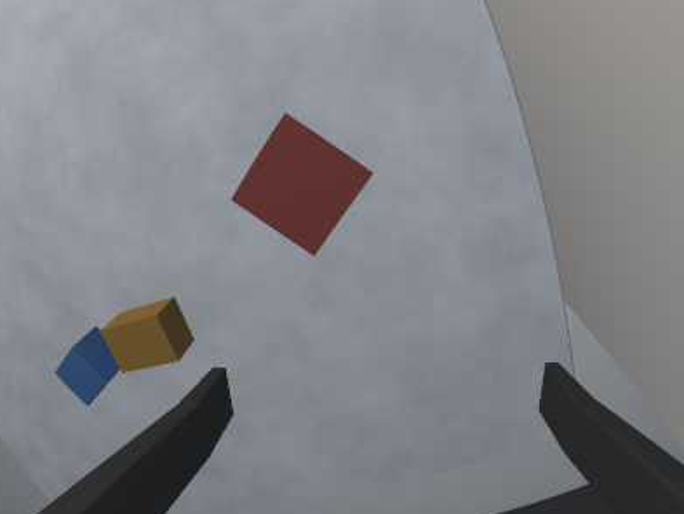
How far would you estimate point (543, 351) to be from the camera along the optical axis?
1.138 feet

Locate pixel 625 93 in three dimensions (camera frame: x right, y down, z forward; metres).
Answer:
(0.208, -0.125, 0.264)

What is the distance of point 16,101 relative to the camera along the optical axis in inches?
12.36

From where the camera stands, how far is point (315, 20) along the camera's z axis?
0.280m

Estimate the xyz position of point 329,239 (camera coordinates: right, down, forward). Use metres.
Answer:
(-0.009, -0.013, 0.332)

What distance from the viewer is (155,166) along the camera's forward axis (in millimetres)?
324

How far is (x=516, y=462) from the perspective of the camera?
3.884 ft

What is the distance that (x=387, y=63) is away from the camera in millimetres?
286

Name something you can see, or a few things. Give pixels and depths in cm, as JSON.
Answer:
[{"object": "block", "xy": [148, 335], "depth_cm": 33.3}, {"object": "tile", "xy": [300, 185], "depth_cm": 31.8}, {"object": "cube", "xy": [87, 366], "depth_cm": 34.1}]

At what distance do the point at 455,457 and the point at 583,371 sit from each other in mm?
880

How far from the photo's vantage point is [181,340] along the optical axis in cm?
35.2

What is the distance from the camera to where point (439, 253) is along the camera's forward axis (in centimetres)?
32.7
